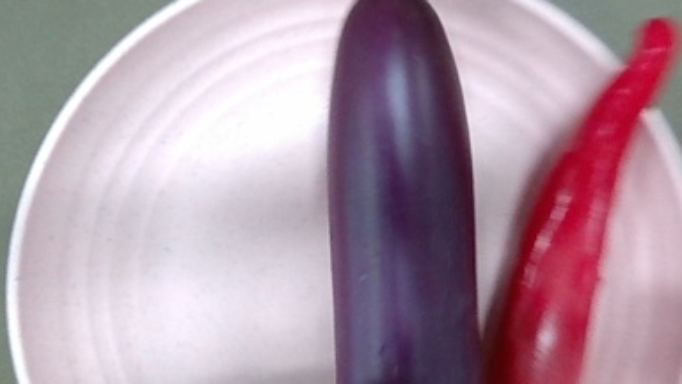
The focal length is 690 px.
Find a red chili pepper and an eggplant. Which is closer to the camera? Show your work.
Red chili pepper: pixel (535, 351), depth ≈ 19.8 cm
Eggplant: pixel (402, 187), depth ≈ 16.2 cm
Comparison: 16.2 < 19.8
Answer: eggplant
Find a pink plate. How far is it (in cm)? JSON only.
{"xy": [173, 308], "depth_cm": 21.0}
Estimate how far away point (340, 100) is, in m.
0.17
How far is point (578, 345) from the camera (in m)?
0.20
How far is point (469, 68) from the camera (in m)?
0.20
